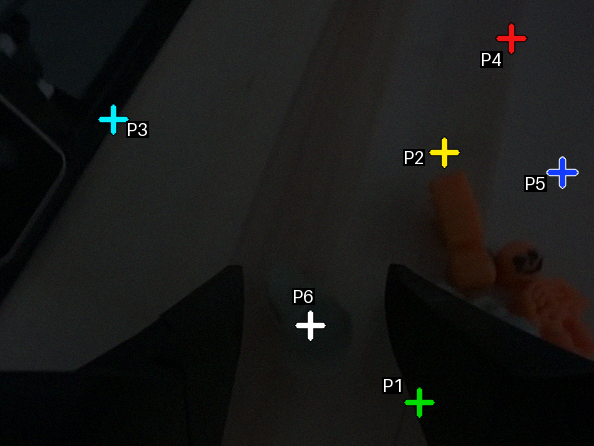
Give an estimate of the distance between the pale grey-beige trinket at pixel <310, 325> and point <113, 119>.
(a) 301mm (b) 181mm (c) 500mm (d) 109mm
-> d
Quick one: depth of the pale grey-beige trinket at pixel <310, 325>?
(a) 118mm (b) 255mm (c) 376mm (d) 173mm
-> a
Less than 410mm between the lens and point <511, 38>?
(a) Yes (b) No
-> a
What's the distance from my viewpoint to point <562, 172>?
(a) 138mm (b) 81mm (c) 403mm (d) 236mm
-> a
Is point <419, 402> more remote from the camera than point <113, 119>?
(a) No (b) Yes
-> a
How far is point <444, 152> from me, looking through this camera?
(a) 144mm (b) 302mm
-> a
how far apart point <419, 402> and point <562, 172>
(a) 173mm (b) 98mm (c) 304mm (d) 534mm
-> b
